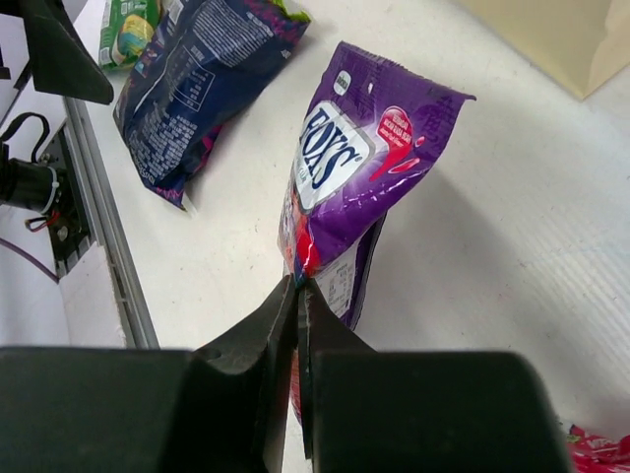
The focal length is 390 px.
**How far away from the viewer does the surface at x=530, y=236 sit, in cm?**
Depth: 21.8 cm.

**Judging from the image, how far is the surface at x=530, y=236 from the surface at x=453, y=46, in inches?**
Roughly 5.6 in in a straight line.

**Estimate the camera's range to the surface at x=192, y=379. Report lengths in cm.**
Depth: 3.4 cm.

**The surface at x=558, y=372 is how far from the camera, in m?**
Close to 0.199 m.

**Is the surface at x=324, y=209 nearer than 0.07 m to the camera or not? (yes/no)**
no

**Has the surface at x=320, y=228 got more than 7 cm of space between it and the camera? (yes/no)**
yes

